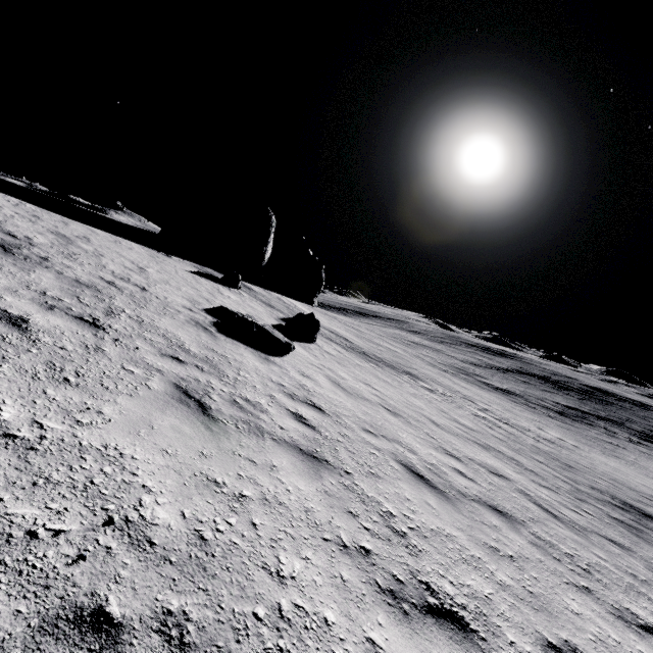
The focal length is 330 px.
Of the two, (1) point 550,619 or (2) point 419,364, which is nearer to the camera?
(1) point 550,619

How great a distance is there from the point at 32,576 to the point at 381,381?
539 inches

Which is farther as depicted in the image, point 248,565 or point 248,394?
point 248,394

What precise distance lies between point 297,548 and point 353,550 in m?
0.67

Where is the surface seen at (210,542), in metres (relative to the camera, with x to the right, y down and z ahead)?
(-0.87, 1.62, 2.46)

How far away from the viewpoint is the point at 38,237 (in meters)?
8.70

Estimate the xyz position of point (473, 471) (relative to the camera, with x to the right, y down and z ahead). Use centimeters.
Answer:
(356, 351, 789)

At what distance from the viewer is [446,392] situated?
21469 millimetres

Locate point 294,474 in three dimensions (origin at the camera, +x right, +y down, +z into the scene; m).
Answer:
(-0.39, 1.79, 3.93)

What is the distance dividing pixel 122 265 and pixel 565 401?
144ft

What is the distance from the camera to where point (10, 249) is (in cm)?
661

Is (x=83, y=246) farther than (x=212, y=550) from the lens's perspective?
Yes

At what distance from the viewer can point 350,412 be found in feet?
25.3

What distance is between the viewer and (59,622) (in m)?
1.61

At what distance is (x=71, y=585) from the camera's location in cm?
178

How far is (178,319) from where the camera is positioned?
7.68 metres

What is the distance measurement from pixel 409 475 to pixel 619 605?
3.37 metres

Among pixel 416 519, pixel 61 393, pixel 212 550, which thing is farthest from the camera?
pixel 416 519

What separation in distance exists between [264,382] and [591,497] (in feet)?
40.4

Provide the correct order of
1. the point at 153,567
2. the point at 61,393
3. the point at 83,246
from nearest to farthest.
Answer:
1. the point at 153,567
2. the point at 61,393
3. the point at 83,246

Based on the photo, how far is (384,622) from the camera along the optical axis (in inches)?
100

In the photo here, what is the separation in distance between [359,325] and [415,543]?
39.4 meters

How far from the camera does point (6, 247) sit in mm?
6609
